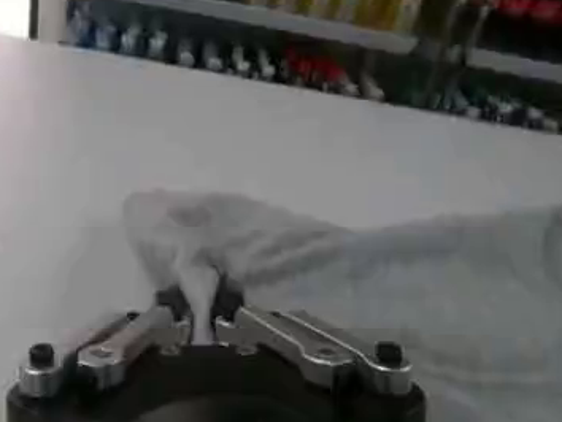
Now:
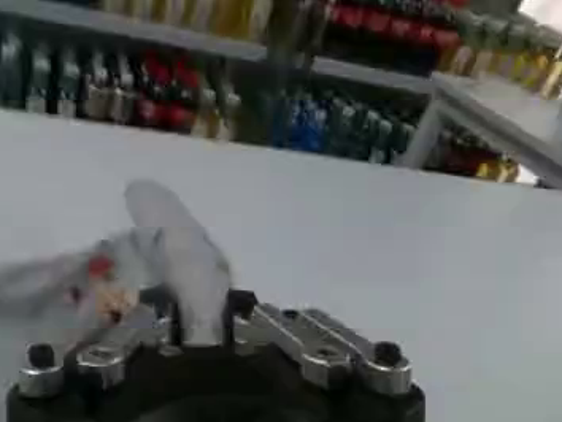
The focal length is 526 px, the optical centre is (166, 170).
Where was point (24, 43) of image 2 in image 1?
[169, 37]
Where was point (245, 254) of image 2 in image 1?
[453, 203]
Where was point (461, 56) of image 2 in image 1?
out of view
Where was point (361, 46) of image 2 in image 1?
[524, 37]
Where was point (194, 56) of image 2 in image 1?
[337, 50]
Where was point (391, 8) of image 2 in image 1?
out of view
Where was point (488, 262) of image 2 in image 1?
out of view
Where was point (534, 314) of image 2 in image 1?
out of view
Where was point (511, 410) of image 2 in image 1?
out of view
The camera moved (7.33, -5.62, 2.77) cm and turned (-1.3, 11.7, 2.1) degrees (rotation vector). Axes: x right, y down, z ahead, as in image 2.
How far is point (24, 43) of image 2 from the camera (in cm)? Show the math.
Same point in image 1: (169, 37)
Lens distortion: small
Corrected for the turn = (169, 37) rotated by (1.3, -11.7, -2.1) degrees = (55, 23)
Parallax in x = 55 - 24 = 31 px
Pixels from centre = 55 - 166 = -111 px
Depth = (focal length * move right - pixels from centre * move ahead) / parallax = (526 * 7.33 - (-111) * 2.77) / 31 = (3855.58 - (-307.47)) / 31 = 4163.05 / 31 = 134.3 cm
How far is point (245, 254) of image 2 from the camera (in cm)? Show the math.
Same point in image 1: (453, 203)
Lens distortion: small
Corrected for the turn = (453, 203) rotated by (1.3, -11.7, -2.1) degrees = (327, 181)
Parallax in x = 327 - 245 = 82 px
Pixels from centre = 327 - 166 = 161 px
Depth = (focal length * move right - pixels from centre * move ahead) / parallax = (526 * 7.33 - 161 * 2.77) / 82 = (3855.58 - 445.97) / 82 = 3409.61 / 82 = 41.6 cm
